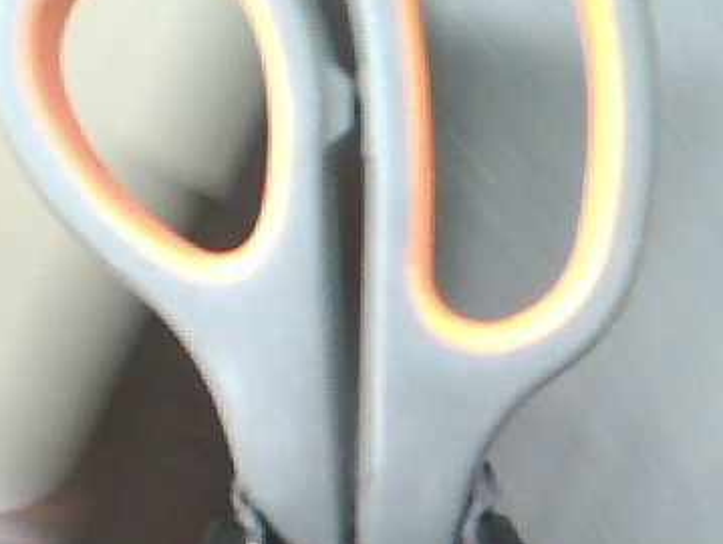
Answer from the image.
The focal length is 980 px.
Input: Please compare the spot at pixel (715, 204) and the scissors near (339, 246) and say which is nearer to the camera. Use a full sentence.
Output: Comparing the spot at pixel (715, 204) with the scissors near (339, 246), the nearer to the camera is the scissors near (339, 246).
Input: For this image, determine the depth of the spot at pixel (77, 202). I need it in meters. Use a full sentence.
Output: The distance from the camera to the spot at pixel (77, 202) is 0.107 meters.
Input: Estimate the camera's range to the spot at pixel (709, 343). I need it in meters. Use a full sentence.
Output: The depth of the spot at pixel (709, 343) is 0.415 meters.
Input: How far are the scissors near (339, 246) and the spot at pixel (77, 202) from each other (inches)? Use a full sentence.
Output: The vector from the scissors near (339, 246) to the spot at pixel (77, 202) has a length of 1.1 inches.
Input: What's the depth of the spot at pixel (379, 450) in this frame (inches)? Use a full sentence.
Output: The spot at pixel (379, 450) has a depth from the camera of 4.3 inches.
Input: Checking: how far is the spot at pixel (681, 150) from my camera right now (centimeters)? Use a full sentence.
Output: From where the picture was taken, the spot at pixel (681, 150) is about 47.4 centimeters away.
